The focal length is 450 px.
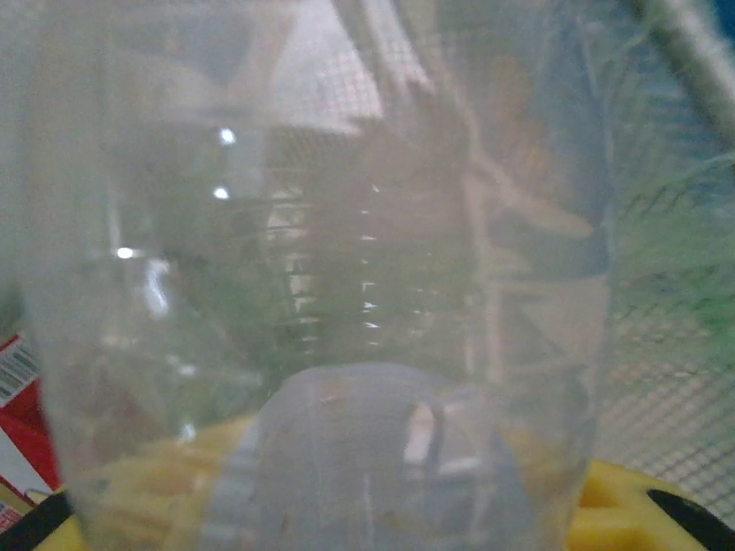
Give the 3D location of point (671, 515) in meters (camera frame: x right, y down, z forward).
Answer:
(0.039, 0.031, 0.057)

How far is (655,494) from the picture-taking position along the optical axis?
62mm

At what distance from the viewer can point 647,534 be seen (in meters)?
0.05

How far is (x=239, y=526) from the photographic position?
56mm

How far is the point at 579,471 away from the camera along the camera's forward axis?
6.8 cm

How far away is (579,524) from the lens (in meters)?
0.06

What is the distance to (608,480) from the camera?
65mm

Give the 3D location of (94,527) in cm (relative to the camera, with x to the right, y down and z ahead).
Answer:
(-3.3, 3.0, 5.4)

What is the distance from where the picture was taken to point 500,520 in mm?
58

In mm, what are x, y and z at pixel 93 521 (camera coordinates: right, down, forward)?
(-34, 30, 55)

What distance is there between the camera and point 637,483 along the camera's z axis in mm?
64

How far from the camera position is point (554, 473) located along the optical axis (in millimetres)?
69
